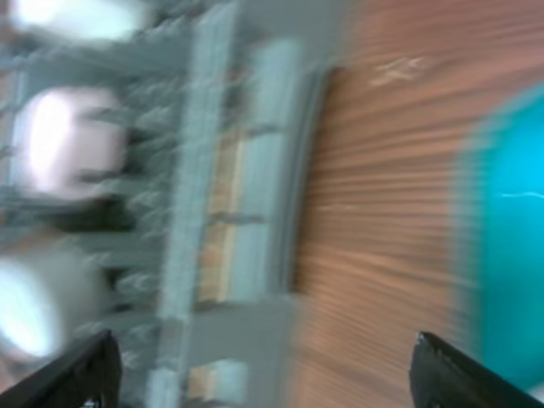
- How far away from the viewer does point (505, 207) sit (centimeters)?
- About 19.7 cm.
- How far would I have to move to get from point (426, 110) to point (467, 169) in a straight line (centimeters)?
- ~4.2 cm
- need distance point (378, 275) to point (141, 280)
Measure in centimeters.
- I'd say 22.2 cm.
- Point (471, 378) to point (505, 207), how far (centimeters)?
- Close to 15.4 cm.
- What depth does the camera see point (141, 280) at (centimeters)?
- Roughly 36.2 cm.
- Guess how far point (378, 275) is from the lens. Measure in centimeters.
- That's 24.3 cm.
